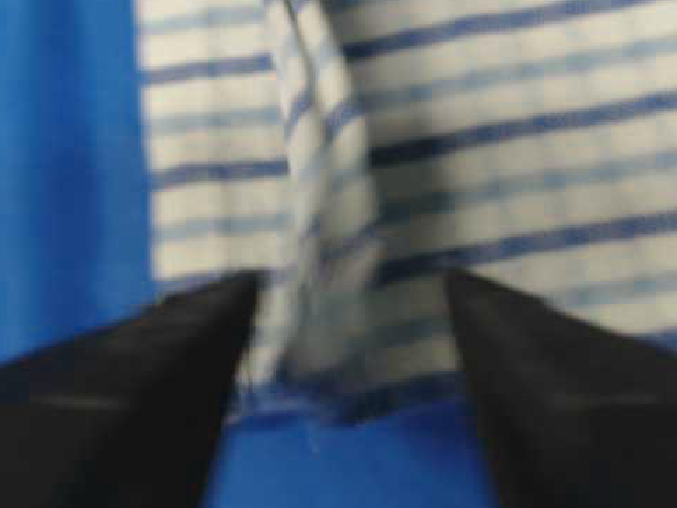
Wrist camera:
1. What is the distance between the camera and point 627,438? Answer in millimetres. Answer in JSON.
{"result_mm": 79}
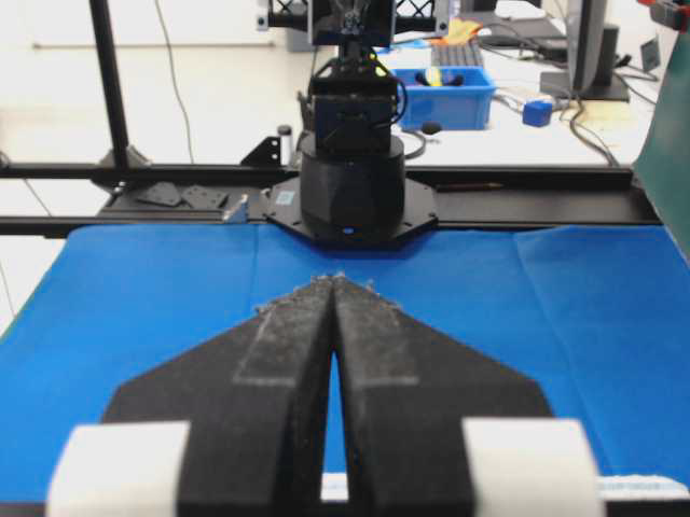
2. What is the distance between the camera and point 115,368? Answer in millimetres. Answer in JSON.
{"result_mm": 586}
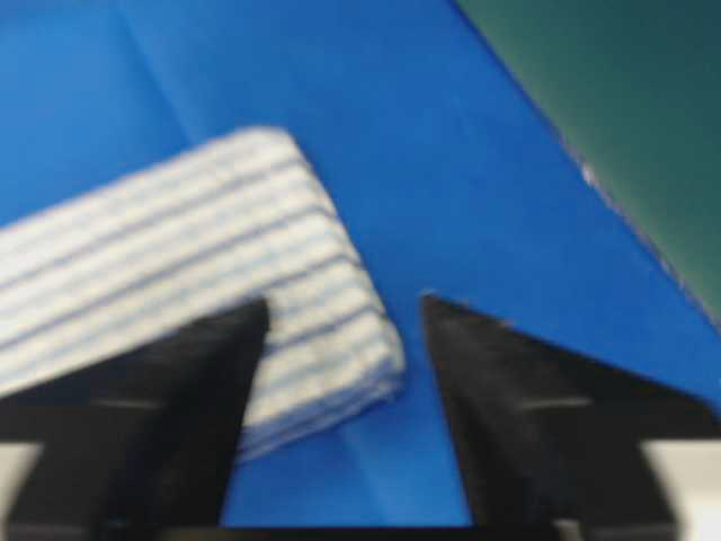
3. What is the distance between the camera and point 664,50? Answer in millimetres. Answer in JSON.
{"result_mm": 389}
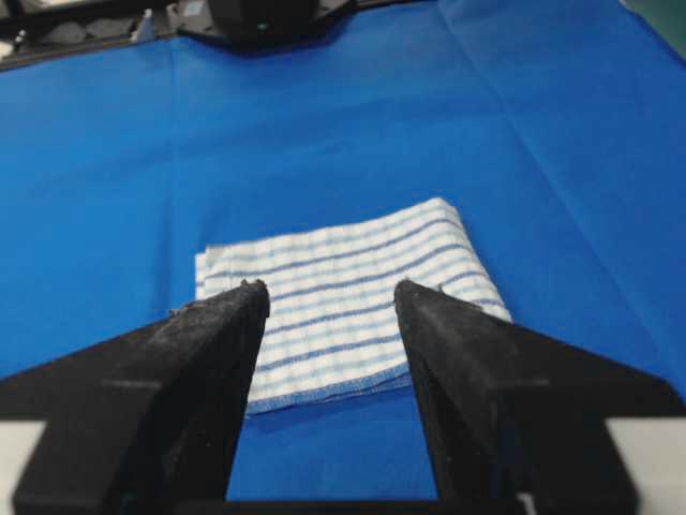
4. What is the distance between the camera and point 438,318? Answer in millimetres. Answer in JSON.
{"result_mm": 119}
